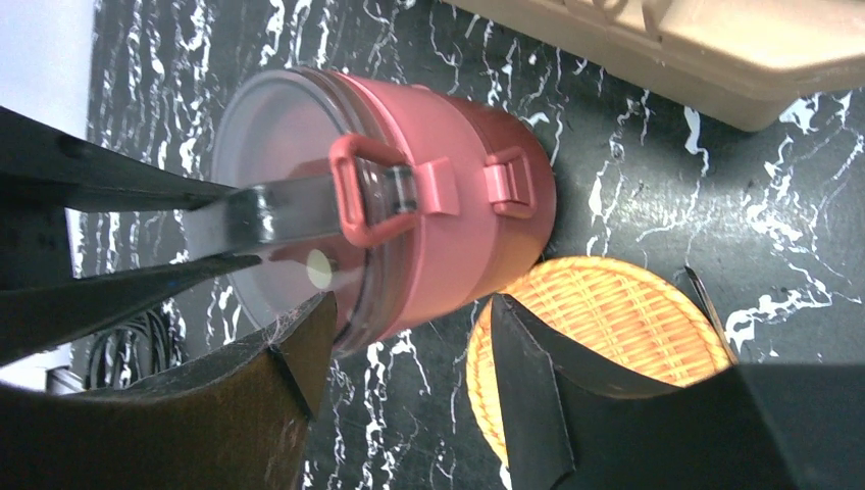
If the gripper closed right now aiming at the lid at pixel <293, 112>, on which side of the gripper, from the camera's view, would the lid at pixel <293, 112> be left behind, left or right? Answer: Left.
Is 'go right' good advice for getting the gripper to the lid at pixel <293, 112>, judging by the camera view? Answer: No.
